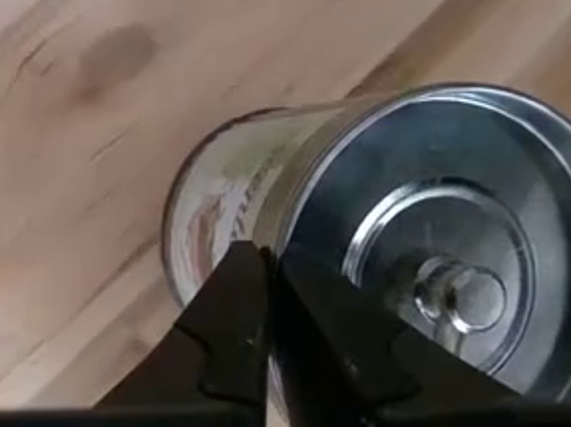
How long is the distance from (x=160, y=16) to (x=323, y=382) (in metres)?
0.17

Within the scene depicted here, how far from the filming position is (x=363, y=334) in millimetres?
75

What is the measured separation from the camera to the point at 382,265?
0.394ft

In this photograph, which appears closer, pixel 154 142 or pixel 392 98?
pixel 392 98

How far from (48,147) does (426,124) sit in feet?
0.43

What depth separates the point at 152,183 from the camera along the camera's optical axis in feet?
0.72

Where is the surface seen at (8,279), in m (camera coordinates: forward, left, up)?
(0.207, 0.091, -0.022)

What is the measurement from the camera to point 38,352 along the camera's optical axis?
0.22 metres

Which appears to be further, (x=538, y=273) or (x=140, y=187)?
(x=140, y=187)

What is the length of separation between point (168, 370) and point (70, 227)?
0.16m

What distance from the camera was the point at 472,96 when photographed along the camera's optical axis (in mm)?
123

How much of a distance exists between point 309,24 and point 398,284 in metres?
0.14

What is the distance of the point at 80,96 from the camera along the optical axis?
20.4 centimetres

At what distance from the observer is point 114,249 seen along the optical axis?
0.719 feet

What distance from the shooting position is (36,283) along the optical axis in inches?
8.29

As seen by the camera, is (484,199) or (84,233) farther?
(84,233)

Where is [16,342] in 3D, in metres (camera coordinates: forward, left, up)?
(0.212, 0.090, -0.043)

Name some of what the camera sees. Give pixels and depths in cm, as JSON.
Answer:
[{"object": "metal holder", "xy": [442, 267], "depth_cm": 12.0}]
